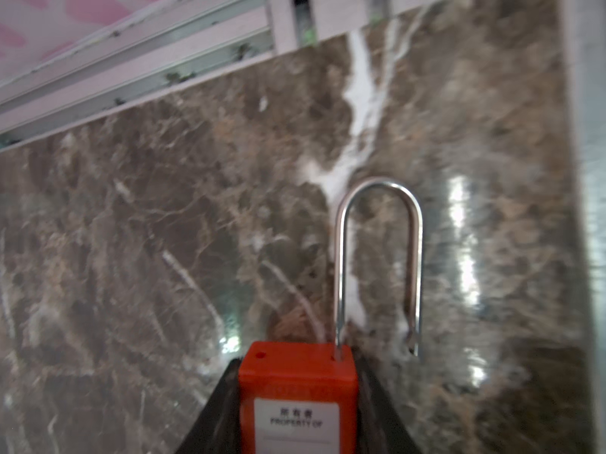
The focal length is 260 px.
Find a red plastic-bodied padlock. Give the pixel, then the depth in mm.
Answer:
(297, 387), 78 mm

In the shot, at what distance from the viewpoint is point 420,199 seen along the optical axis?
88 millimetres

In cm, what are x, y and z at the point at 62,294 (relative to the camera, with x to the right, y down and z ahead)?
(-12.9, 3.4, 13.1)

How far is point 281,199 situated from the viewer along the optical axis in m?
0.099

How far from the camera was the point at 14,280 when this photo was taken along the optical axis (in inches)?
5.45

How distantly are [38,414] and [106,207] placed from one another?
13.2 cm

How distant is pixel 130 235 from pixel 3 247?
0.299 feet

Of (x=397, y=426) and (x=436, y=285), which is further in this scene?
(x=436, y=285)

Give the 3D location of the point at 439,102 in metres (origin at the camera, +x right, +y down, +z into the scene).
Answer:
(0.044, -0.038, 0.084)

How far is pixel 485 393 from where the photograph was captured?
0.293 feet

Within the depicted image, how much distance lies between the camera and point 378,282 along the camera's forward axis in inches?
3.69

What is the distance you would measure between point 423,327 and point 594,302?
49mm

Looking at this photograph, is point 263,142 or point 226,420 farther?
point 263,142

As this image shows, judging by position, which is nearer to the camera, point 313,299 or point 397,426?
point 397,426

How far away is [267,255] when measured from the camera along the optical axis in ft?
0.338

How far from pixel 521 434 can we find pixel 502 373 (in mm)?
21

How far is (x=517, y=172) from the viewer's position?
0.268 feet

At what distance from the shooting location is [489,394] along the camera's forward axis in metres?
0.089
